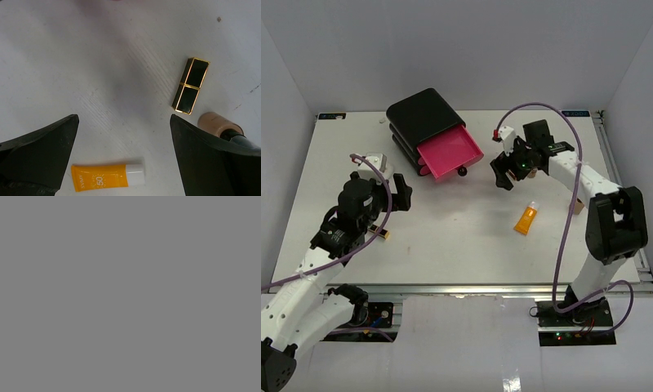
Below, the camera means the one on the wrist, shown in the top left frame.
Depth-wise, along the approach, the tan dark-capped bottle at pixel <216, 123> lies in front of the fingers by 0.02 m.
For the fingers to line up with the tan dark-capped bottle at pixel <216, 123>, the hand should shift 0.11 m to the right.
